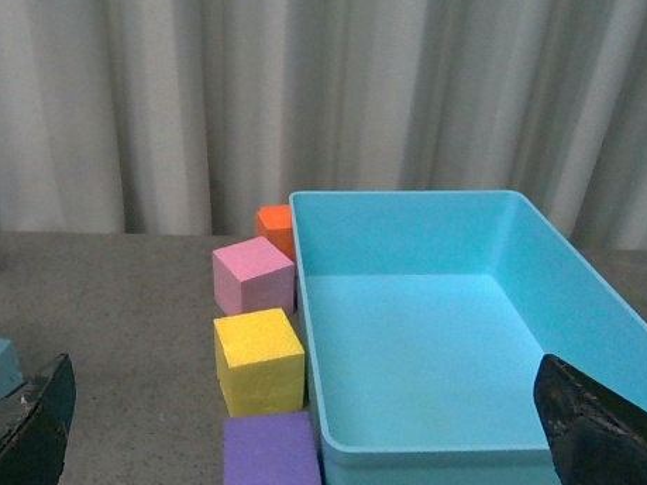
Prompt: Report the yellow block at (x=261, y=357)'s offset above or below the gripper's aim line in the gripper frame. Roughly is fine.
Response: 22 cm down.

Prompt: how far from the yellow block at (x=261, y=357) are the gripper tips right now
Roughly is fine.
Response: 33 cm.

